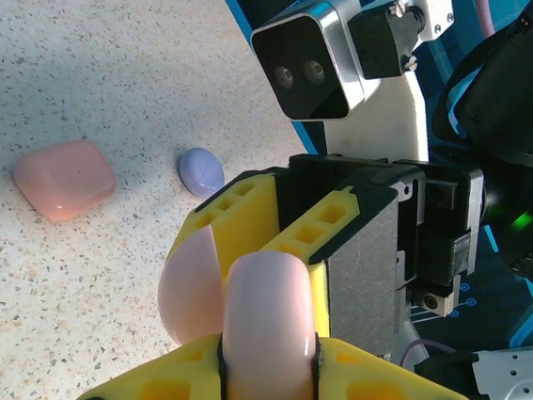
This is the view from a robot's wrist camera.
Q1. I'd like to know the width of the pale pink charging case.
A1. 2.2 in

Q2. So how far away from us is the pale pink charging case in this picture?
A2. 8.8 in

